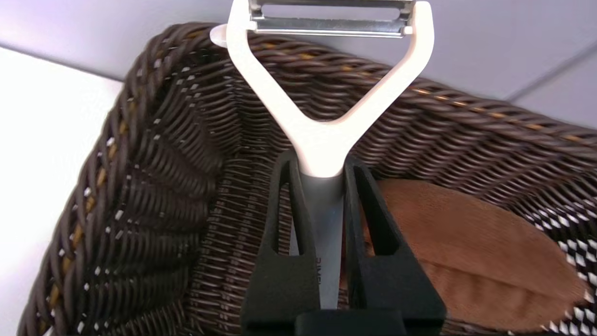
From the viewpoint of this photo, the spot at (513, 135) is 6.4 inches away.
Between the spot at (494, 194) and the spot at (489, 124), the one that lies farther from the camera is the spot at (494, 194).
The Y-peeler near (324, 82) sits 6.4 inches from the camera.
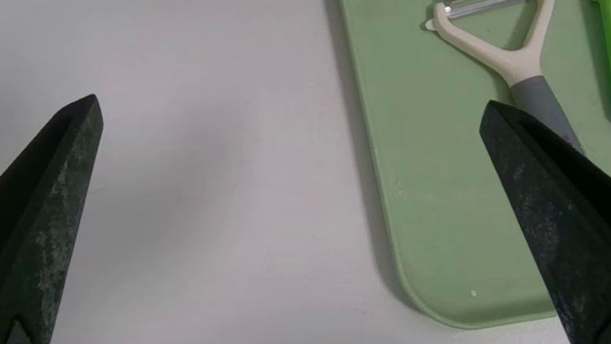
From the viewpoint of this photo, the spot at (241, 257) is 10.5 inches away.
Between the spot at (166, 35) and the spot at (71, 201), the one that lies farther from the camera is the spot at (166, 35).
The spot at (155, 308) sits 10.2 inches from the camera.
